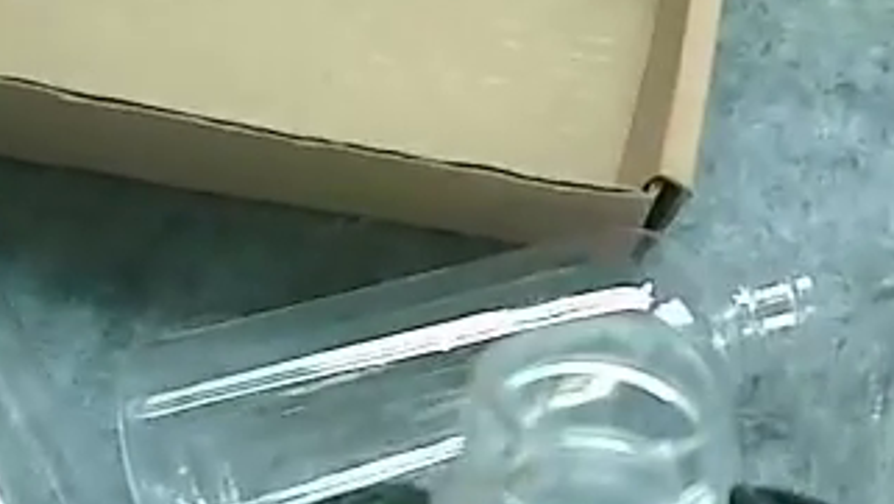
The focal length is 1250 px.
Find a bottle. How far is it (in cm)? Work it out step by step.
Position in the image: (263, 413)
Edge pixels: (131, 479), (680, 263)
Span in the image = √((680 − 131)² + (479 − 263)²) = 590 px
Physical span ≈ 10.4 cm
Depth = focal length × physical span ÷ span in the image = 1250 × 10.4 ÷ 590 = 22.0 cm
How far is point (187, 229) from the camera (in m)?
0.229
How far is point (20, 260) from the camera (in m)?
0.225
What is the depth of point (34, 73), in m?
0.233
